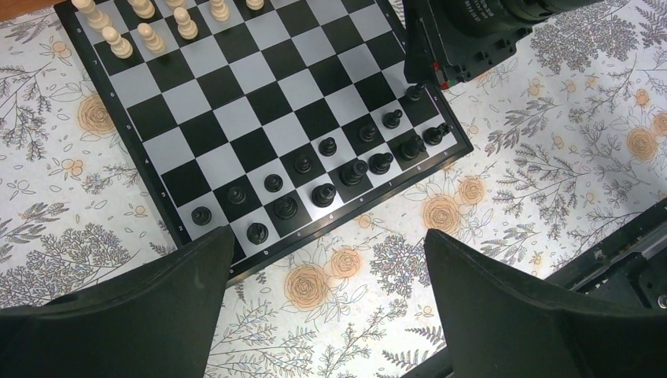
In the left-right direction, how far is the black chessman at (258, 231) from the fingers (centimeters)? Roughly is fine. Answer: Left 6 cm.
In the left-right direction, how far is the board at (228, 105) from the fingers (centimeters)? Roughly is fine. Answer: Left 9 cm.
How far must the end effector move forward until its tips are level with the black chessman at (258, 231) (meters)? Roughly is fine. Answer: Approximately 0.07 m.
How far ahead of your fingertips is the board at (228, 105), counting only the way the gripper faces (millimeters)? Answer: Approximately 168 mm.
